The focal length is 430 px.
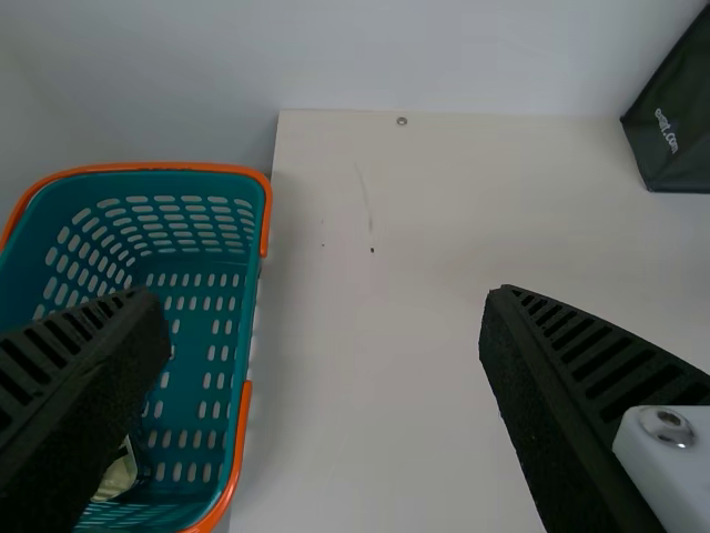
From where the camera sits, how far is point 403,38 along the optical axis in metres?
0.510

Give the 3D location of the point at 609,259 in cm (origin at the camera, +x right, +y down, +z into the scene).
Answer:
(29.8, 0.0, 50.3)

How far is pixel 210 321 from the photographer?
606mm

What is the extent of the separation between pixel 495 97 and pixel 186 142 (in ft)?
1.497

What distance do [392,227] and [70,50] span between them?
17.80 inches

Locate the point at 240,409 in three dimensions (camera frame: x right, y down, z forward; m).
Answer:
(-0.096, 0.125, 0.360)

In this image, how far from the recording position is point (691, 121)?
19.31 inches

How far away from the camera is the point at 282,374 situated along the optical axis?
43.7 centimetres

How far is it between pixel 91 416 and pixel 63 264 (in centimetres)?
50.7

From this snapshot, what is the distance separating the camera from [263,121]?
0.625 metres

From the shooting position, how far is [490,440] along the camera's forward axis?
41.1 cm

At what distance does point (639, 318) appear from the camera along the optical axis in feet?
1.540

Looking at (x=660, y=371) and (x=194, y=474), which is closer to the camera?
(x=660, y=371)

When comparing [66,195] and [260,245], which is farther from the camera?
[66,195]

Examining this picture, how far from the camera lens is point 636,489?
61mm

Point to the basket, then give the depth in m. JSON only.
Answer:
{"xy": [204, 332], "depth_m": 0.598}

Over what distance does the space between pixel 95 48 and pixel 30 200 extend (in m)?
0.208

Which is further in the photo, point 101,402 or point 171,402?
point 171,402
